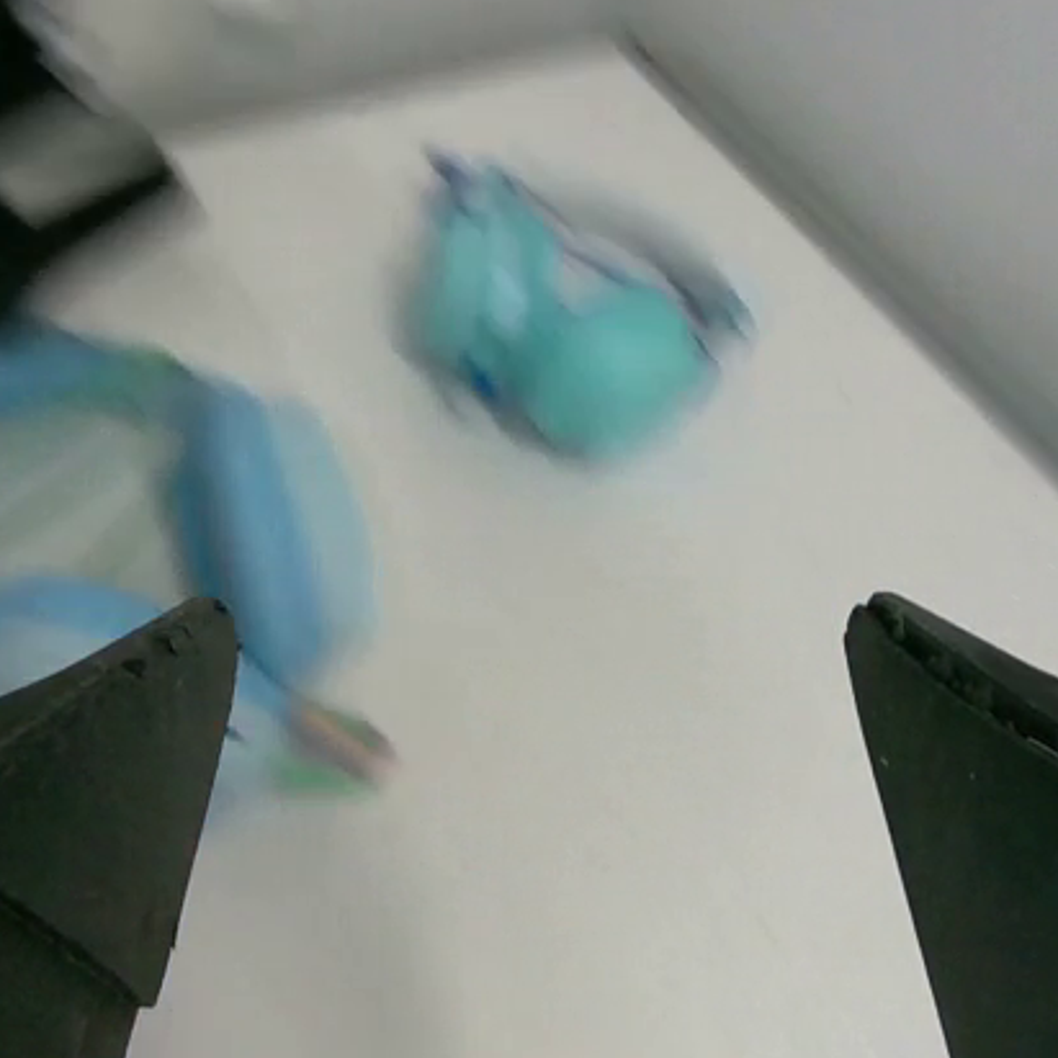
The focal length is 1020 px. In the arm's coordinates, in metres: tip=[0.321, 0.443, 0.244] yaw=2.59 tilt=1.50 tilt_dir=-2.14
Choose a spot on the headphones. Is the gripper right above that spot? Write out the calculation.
Headphones: pixel (611, 369)
Spot straight below the gripper: (365, 974)
Error right in the image ≈ 0.077 m
Error up in the image ≈ 0.230 m
Image right, in the arm's axes = (cos(yaw), sin(yaw)) = (cos(2.59), sin(2.59)) = (-0.852, 0.524)
Image up, in the arm's axes = (-sin(yaw), cos(yaw)) = (-0.524, -0.852)
Move = error right · image right + error up · image up = 0.077 · (-0.852, 0.524) + 0.230 · (-0.524, -0.852) = (-0.186, -0.156) m
New position = tip + move = (0.321, 0.443) + (-0.186, -0.156) = (0.135, 0.287) m
Length of the move = √((-0.186)² + (-0.156)²) = 0.243 m
Lined up (within 0.02 m)? 0.243 ≥ 0.02, so no
